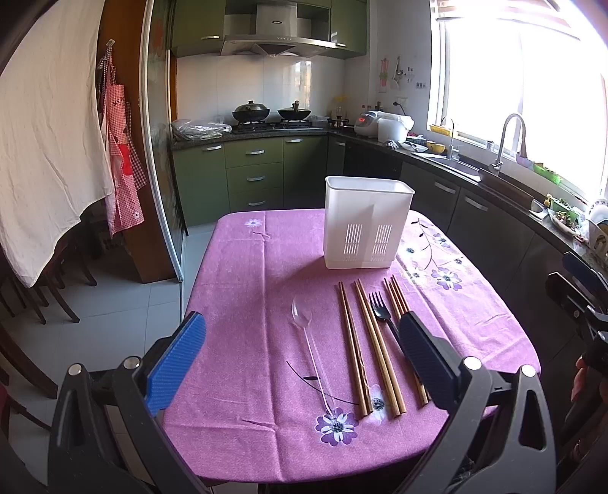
Of the spot at [119, 158] and the spot at [443, 76], the one in front from the camera's view is the spot at [119, 158].
Between the spot at [452, 373] and the spot at [288, 254], the greater distance from the camera belongs to the spot at [288, 254].
From the spot at [141, 272] to the spot at [469, 324] it is 168.7 centimetres.
